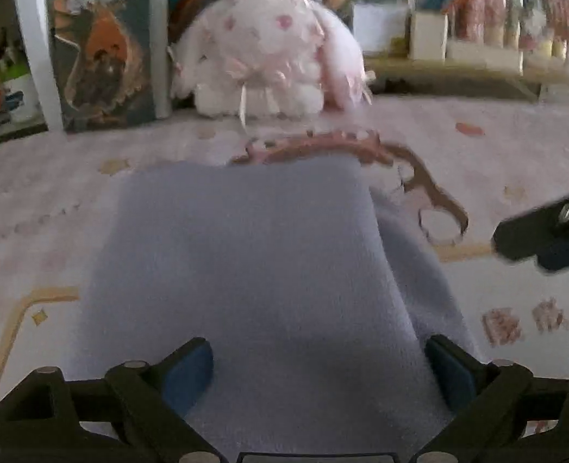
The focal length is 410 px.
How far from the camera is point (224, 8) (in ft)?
1.345

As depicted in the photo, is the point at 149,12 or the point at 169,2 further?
the point at 169,2

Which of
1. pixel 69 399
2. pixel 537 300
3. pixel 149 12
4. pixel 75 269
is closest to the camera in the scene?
pixel 69 399

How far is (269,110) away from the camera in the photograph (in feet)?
1.484

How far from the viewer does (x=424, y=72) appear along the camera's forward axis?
522mm

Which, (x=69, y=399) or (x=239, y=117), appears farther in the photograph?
(x=239, y=117)

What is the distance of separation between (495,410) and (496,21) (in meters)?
0.638

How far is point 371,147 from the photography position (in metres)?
0.402

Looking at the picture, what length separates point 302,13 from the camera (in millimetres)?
405

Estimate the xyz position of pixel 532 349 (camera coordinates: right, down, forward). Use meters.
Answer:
(0.144, 0.069, 0.199)

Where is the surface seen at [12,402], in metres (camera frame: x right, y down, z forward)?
(-0.063, 0.037, 0.071)

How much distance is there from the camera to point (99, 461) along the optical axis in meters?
0.057

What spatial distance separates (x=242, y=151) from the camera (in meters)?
0.412

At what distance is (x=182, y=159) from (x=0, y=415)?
0.366 metres

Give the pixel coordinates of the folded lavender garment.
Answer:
(259, 272)

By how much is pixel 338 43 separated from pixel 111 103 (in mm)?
293

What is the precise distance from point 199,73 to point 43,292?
314mm

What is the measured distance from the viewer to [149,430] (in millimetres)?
68
